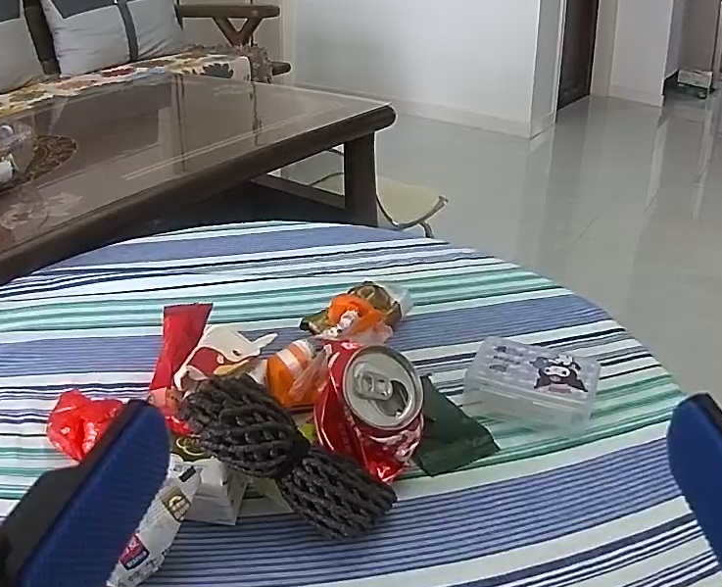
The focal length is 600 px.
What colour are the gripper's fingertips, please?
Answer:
Blue and black.
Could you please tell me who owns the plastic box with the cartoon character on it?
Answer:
I'm sorry, but the photo can't tell me who owns it.
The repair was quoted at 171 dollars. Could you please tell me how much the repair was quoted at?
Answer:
The repair was quoted at 171 dollars.
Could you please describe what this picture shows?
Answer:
A pile of wrappers, a drink can and a bundle of dark braided cord sits beside a clear plastic box on a striped cloth, with a wooden table and a cushioned seat behind, seen between two blue gripper fingers.
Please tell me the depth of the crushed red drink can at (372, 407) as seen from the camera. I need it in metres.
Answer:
0.350 m
